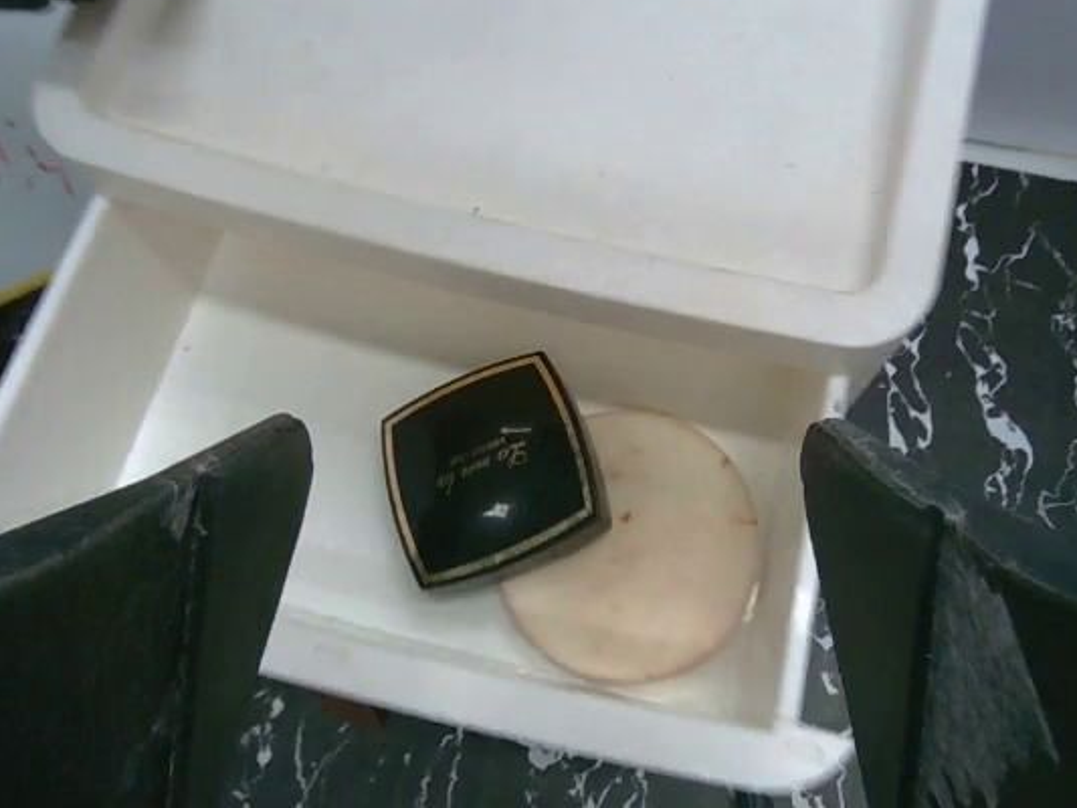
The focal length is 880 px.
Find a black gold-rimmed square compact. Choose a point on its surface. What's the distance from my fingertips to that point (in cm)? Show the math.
Where the fingertips would meet: at (551, 436), depth ≈ 14.9 cm
Black gold-rimmed square compact: at (498, 499), depth ≈ 27.3 cm
Ahead = object depth - fingertip depth = 27.3 - 14.9 = 12.4 cm
Right of the fingertips ≈ -2.3 cm
Down from the fingertips ≈ 3.5 cm
Total distance = √(ahead² + right² + down²) = √(12.4² + (-2.3)² + 3.5²) = 13.1 cm
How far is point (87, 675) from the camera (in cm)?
8.3
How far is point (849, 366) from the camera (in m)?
0.244
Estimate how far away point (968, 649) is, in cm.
8.5
